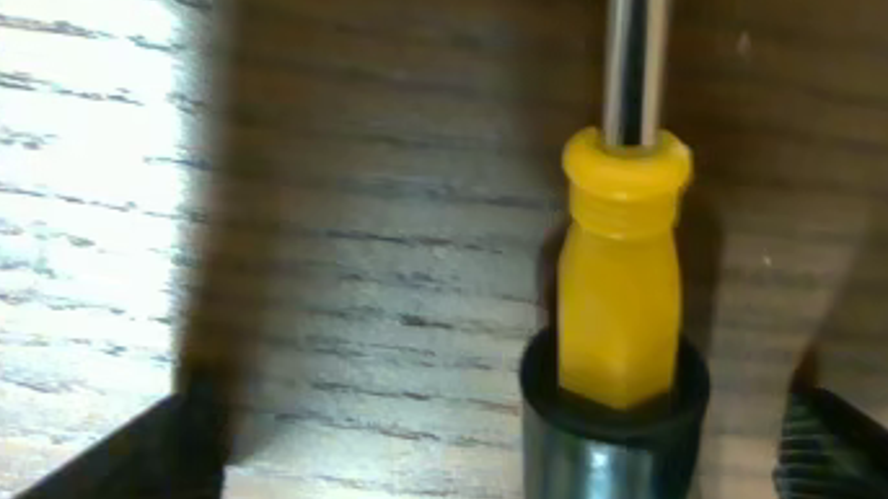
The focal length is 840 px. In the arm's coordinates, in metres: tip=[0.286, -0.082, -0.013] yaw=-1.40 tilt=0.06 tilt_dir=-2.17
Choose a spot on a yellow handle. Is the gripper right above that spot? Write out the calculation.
Yellow handle: pixel (620, 262)
Going straight down, the gripper lands at: (492, 439)
Gap right in the picture ≈ 0.011 m
Gap up in the picture ≈ 0.034 m
Picture right, in the arm's axes = (cos(yaw), sin(yaw)) = (cos(-1.40), sin(-1.40)) = (0.170, -0.985)
Picture up, in the arm's axes = (-sin(yaw), cos(yaw)) = (0.985, 0.170)
Move = gap right × picture right + gap up × picture up = 0.011 × (0.170, -0.985) + 0.034 × (0.985, 0.170) = (0.035, -0.005) m
Goal = tip + move = (0.286, -0.082) + (0.035, -0.005) = (0.321, -0.087) m
Distance to move = √(0.035² + (-0.005)²) = 0.035 m
Lined up (within 0.02 m)? 0.035 ≥ 0.02, so no
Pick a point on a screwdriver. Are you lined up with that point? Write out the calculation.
Screwdriver: pixel (625, 156)
Going straight down, the gripper lands at: (492, 439)
Gap right in the picture ≈ 0.011 m
Gap up in the picture ≈ 0.042 m
Picture right, in the arm's axes = (cos(yaw), sin(yaw)) = (cos(-1.40), sin(-1.40)) = (0.170, -0.985)
Picture up, in the arm's axes = (-sin(yaw), cos(yaw)) = (0.985, 0.170)
Move = gap right × picture right + gap up × picture up = 0.011 × (0.170, -0.985) + 0.042 × (0.985, 0.170) = (0.043, -0.004) m
Goal = tip + move = (0.286, -0.082) + (0.043, -0.004) = (0.329, -0.086) m
Distance to move = √(0.043² + (-0.004)²) = 0.043 m
Lined up (within 0.02 m)? 0.043 ≥ 0.02, so no
